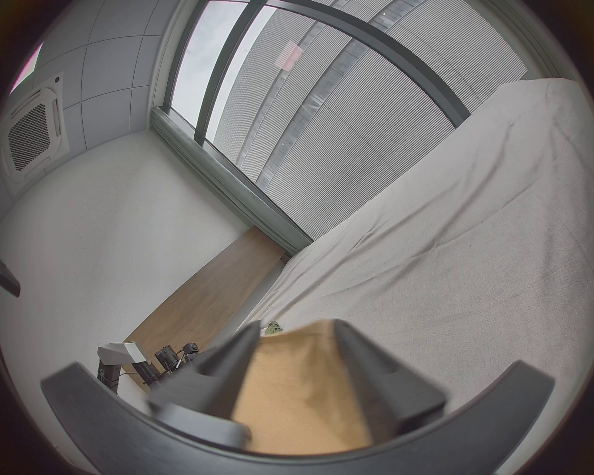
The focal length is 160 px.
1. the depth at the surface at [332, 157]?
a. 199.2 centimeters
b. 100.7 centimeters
b
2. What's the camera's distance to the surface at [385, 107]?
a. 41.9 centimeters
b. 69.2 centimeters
b
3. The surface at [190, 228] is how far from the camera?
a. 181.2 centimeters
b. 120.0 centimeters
b
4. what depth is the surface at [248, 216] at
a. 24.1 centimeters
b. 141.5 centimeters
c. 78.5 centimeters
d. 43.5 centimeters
b
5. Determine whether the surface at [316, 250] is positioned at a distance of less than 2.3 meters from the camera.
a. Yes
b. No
a
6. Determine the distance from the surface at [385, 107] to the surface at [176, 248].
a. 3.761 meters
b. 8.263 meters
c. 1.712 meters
c
